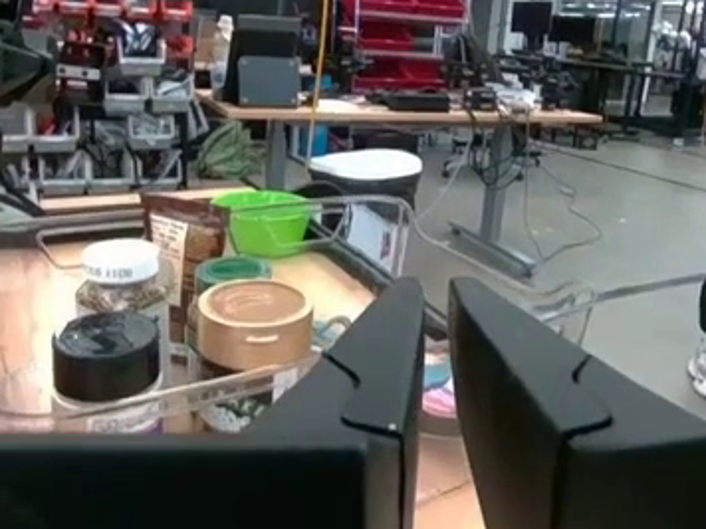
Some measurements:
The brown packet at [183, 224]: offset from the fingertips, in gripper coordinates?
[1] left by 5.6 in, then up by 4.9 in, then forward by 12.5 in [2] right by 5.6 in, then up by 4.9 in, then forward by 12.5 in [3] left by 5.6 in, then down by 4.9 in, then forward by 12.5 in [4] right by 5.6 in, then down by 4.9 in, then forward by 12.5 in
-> [3]
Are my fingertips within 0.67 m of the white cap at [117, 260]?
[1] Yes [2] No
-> [1]
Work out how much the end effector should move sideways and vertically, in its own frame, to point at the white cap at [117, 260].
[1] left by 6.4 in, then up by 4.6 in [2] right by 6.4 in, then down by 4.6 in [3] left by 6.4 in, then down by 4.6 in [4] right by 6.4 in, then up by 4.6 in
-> [3]
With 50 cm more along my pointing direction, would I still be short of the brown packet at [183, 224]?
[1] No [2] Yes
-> [1]
